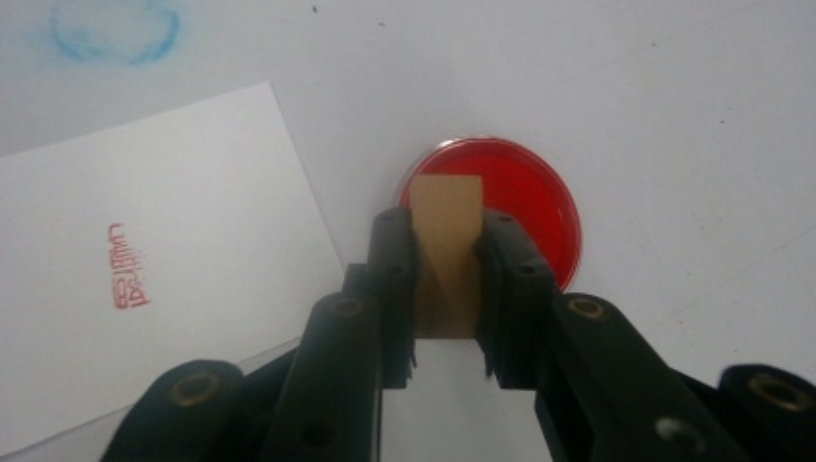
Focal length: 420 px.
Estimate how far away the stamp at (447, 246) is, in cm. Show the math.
Physical size ≈ 3.8 cm
Opposite edges: (447, 176), (447, 337)
Size in pixels = 337 - 176 = 161 px
Distance = focal length · physical size / size in pixels = 420 · 3.8 / 161 = 9.9 cm
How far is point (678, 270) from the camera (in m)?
0.19
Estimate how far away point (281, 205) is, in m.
0.17
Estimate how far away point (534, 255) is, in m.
0.09
